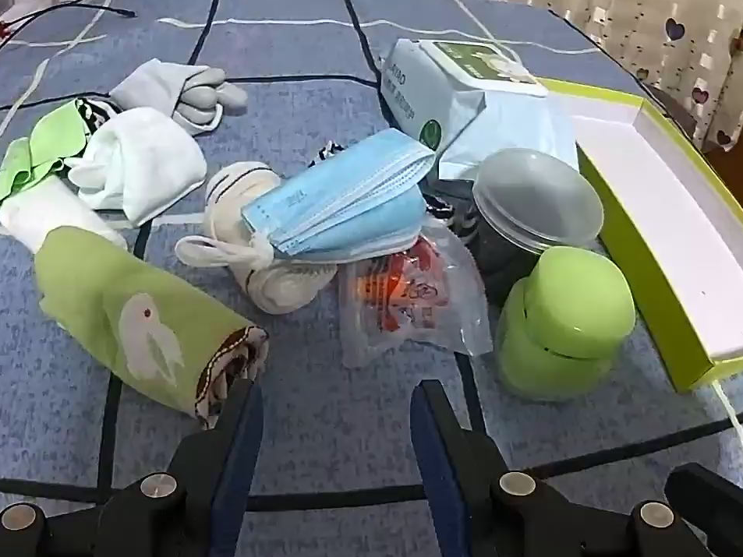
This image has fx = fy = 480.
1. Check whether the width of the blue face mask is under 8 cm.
yes
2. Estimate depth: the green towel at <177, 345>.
around 16.7 cm
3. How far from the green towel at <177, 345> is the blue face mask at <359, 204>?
around 9.2 cm
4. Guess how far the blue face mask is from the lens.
around 19.6 cm
